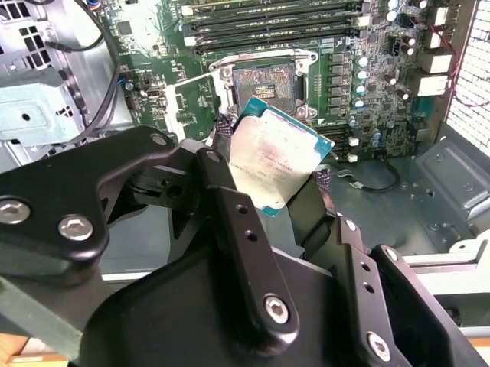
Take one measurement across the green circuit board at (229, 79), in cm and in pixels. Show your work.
Physical span ≈ 27.4 cm
Endpoints: (124, 79), (405, 79)
Span in pixels = 405 − 124 = 281 px
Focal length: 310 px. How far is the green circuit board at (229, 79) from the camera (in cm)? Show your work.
Distance from the camera = focal length × physical span / span in pixels = 310 × 27.4 / 281 = 30.2 cm
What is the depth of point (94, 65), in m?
0.306
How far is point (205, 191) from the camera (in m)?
0.094
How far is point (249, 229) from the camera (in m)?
0.080
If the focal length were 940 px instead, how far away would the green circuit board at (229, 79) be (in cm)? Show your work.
Distance from the camera = focal length × physical span / span in pixels = 940 × 27.4 / 281 = 91.7 cm
